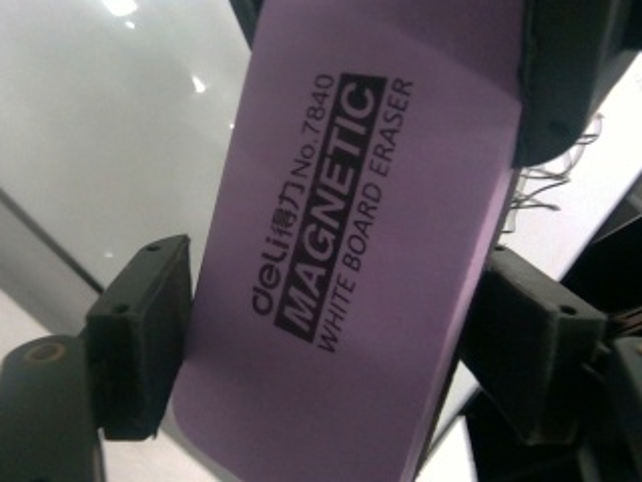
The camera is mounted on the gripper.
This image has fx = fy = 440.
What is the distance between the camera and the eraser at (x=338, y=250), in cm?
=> 7.7
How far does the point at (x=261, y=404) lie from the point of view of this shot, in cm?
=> 8.4
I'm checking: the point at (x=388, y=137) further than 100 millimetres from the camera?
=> nope
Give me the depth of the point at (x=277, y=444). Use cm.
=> 8.1
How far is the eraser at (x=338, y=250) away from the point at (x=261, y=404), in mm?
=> 34
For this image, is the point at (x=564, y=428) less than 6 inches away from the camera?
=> yep
